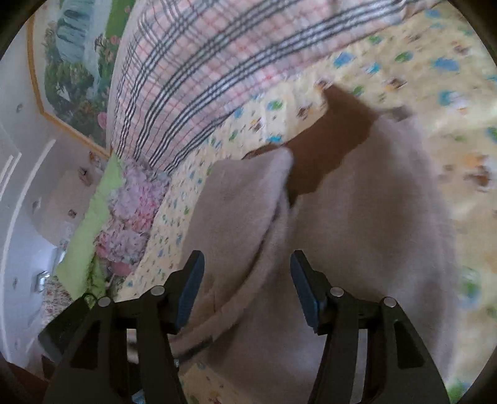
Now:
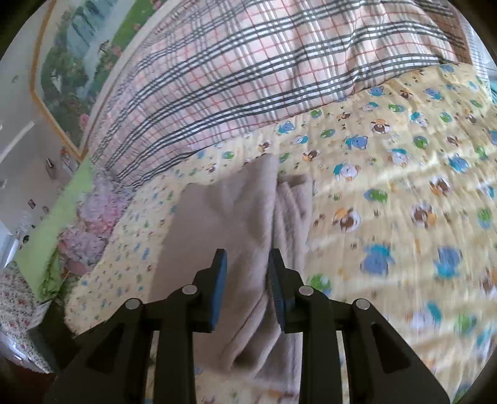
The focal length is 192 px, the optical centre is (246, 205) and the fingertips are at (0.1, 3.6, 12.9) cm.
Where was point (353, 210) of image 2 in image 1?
[484, 156]
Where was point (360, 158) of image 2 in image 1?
[461, 84]
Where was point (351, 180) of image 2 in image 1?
[466, 113]
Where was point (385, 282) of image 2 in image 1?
out of view
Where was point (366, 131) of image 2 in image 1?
[449, 54]
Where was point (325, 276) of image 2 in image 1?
[472, 267]
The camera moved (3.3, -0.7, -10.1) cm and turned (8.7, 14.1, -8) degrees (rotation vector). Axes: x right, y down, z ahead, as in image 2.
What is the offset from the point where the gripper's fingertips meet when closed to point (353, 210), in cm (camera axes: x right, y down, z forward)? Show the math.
In image 1: (484, 156)
Lens distortion: too large to triangulate
Depth: about 18.6 cm
Right of the camera: about 11.8 cm
Down from the camera: about 0.5 cm
Offset = (right, down, depth) - fingertips = (11.8, 0.5, 18.6) - (0.1, 3.6, 12.9) = (11.7, -3.1, 5.7) cm
Between the fingers? no
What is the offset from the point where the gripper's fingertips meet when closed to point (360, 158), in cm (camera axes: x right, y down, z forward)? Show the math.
In image 1: (461, 84)
Lens distortion: too large to triangulate
Depth: about 21.0 cm
Right of the camera: about 14.7 cm
Down from the camera: about -6.1 cm
Offset = (right, down, depth) - fingertips = (14.7, -6.1, 21.0) - (0.1, 3.6, 12.9) = (14.6, -9.7, 8.1) cm
Between the fingers? no
